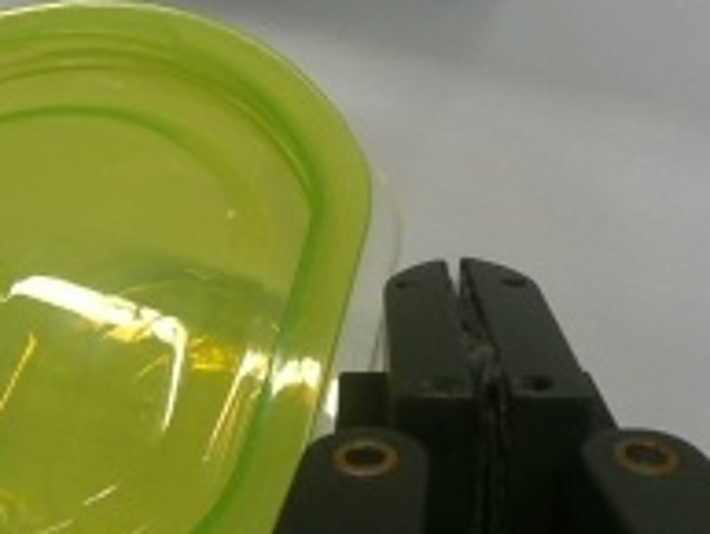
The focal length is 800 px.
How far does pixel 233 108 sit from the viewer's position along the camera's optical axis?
0.190 meters

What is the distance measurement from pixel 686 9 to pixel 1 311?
0.570 feet

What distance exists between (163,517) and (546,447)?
9.0 cm

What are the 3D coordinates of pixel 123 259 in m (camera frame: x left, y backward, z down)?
(0.052, -0.181, -0.002)

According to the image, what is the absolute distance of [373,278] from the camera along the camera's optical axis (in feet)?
0.558

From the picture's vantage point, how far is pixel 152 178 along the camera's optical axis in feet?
0.621

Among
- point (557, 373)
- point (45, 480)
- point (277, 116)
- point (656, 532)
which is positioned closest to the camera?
point (656, 532)

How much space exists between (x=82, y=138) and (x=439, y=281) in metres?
0.121

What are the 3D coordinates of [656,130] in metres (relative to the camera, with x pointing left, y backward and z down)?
(-0.067, -0.175, -0.030)

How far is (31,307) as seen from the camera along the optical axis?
0.179 meters

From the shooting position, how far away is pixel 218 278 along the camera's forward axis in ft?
0.573

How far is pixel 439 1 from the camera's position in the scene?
0.672ft

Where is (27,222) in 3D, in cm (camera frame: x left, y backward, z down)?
(7.6, -18.9, -1.0)

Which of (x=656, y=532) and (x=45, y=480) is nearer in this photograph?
(x=656, y=532)

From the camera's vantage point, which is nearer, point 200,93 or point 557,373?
point 557,373

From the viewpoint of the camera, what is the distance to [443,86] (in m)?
0.191

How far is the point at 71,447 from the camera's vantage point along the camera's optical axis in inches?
6.38

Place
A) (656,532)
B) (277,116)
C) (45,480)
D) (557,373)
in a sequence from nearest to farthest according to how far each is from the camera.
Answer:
(656,532), (557,373), (45,480), (277,116)

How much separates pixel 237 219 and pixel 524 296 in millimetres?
94

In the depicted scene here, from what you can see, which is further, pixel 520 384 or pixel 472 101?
pixel 472 101

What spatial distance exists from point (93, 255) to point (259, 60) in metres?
0.059

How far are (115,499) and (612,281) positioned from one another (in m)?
0.106

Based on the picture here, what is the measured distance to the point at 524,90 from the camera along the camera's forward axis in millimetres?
187
